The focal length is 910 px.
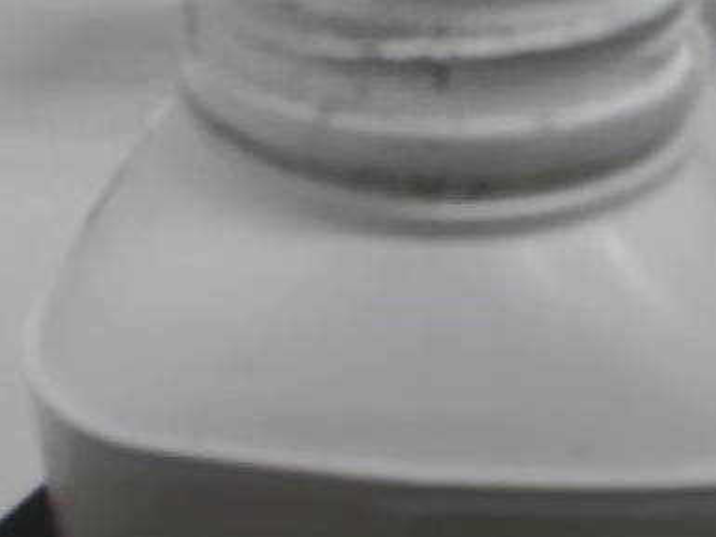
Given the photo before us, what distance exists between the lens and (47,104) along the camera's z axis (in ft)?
0.971

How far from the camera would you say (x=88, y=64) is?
320mm

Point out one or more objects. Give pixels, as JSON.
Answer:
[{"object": "bottle", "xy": [428, 320]}]

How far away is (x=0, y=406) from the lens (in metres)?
0.197

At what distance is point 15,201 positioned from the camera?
0.834 ft

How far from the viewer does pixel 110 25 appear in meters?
0.346

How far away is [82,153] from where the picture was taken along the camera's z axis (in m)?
0.274

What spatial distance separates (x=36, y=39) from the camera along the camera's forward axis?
1.083 ft
